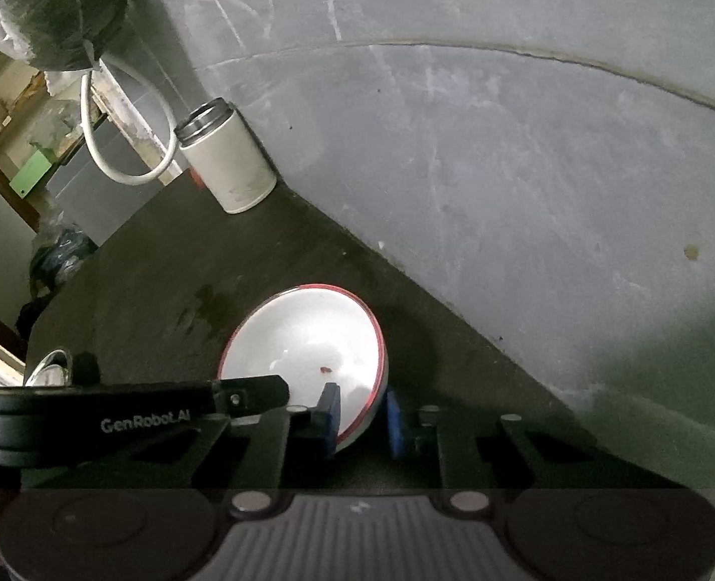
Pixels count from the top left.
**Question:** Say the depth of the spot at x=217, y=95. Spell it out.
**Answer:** Thirty-three centimetres.

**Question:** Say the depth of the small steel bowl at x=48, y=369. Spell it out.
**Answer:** Twenty-eight centimetres.

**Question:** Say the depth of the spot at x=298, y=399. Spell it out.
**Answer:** Seventeen centimetres.

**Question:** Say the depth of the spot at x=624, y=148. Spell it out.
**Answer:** Five centimetres.

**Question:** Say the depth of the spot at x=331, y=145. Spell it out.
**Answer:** Eighteen centimetres.

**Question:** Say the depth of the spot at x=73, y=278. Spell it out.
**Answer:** Forty-nine centimetres.

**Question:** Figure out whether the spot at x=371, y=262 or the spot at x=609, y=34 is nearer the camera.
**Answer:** The spot at x=609, y=34.

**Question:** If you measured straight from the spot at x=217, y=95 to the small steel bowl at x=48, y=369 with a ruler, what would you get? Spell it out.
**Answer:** Thirty-four centimetres.

